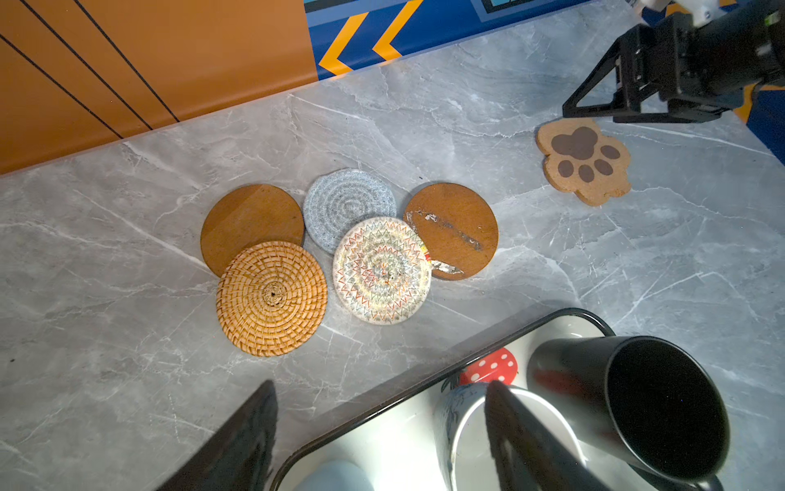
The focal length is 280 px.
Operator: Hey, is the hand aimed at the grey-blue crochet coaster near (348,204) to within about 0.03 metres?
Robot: No.
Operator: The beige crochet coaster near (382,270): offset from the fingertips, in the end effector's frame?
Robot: Right: 0.003 metres, down: 0.074 metres, forward: 0.194 metres.
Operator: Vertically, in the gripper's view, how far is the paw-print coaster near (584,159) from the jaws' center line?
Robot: Up: 0.016 metres.
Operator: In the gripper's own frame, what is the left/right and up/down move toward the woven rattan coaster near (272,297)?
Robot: Left: 0.110 metres, down: 0.087 metres.
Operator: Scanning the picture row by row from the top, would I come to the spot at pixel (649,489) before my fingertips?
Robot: No.
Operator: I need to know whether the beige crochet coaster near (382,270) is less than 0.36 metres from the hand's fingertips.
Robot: Yes.
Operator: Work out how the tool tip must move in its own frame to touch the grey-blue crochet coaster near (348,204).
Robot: Left: 0.036 metres, down: 0.022 metres, forward: 0.247 metres.
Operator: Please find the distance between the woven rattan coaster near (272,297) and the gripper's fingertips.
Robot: 0.217 metres.
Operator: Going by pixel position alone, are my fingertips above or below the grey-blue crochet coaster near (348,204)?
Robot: Below.
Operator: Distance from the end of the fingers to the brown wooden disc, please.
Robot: 0.269 metres.
